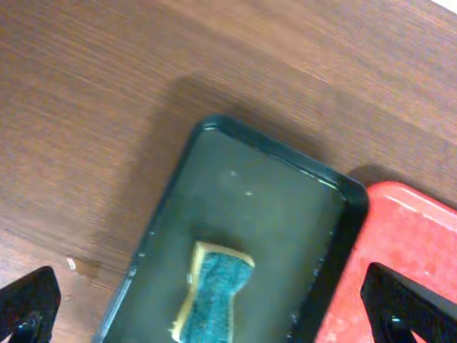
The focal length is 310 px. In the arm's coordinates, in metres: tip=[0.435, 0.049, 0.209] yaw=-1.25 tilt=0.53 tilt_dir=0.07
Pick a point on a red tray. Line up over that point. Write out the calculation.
Red tray: at (418, 237)
Going straight down, the gripper lands at: (181, 217)
Error right in the image: about 0.266 m
Error up in the image: about -0.024 m
Image right, in the arm's axes = (cos(yaw), sin(yaw)) = (cos(-1.25), sin(-1.25)) = (0.315, -0.949)
Image up, in the arm's axes = (-sin(yaw), cos(yaw)) = (0.949, 0.315)
Move = error right * image right + error up * image up = 0.266 * (0.315, -0.949) + (-0.024) * (0.949, 0.315) = (0.061, -0.260) m
Goal = tip + move = (0.435, 0.049) + (0.061, -0.260) = (0.496, -0.211) m
Distance to move = sqrt(0.061^2 + (-0.260)^2) = 0.267 m
Lined up to begin with (within 0.02 m)? 0.267 >= 0.02, so no
